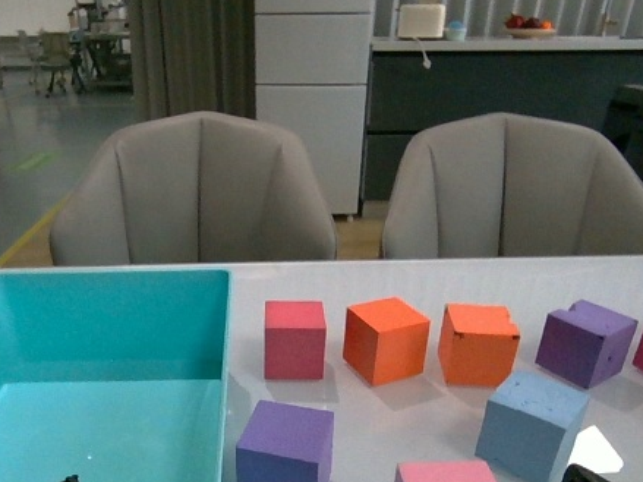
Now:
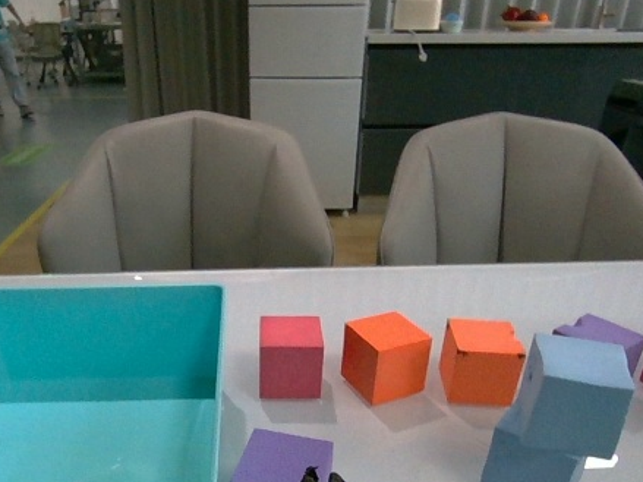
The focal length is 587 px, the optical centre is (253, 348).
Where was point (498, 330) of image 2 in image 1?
[494, 314]
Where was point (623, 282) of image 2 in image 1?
[619, 274]
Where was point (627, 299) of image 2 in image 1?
[623, 290]
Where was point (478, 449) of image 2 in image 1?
[474, 425]
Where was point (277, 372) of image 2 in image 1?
[281, 353]
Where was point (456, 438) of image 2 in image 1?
[453, 416]
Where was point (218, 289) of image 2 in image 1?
[225, 273]
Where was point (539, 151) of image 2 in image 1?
[538, 150]
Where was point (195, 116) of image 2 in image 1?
[203, 116]
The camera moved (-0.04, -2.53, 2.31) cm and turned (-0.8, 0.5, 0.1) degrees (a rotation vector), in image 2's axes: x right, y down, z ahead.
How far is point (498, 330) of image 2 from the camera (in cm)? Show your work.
In image 1: (494, 314)
Lens distortion: small
Without the rotation = (494, 314) rotated by (0.8, -0.5, -0.1) degrees = (488, 305)
Disparity in y = 305 - 330 = -25 px
Pixels from centre = 305 - 348 = -43 px
Depth = (focal length * move down - pixels from centre * move ahead) / disparity = (587 * (-2.53) - (-43) * 2.31) / (-25) = (-1485.11 - (-99.33)) / (-25) = -1385.78 / (-25) = 55.4 cm
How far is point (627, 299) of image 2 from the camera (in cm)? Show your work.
In image 1: (623, 290)
Lens distortion: small
Without the rotation = (623, 290) rotated by (0.8, -0.5, -0.1) degrees = (616, 281)
Disparity in y = 281 - 299 = -18 px
Pixels from centre = 281 - 348 = -67 px
Depth = (focal length * move down - pixels from centre * move ahead) / disparity = (587 * (-2.53) - (-67) * 2.31) / (-18) = (-1485.11 - (-154.77)) / (-18) = -1330.34 / (-18) = 73.9 cm
